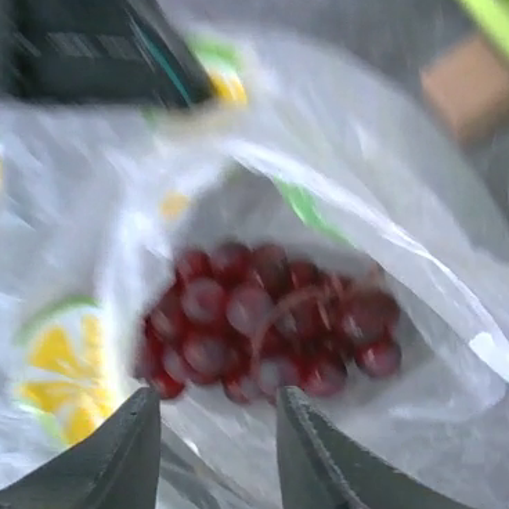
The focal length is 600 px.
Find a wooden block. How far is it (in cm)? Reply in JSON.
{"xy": [469, 79], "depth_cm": 26.0}
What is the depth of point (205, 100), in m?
0.231
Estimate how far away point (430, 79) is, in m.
0.267
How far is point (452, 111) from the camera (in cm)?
26.3
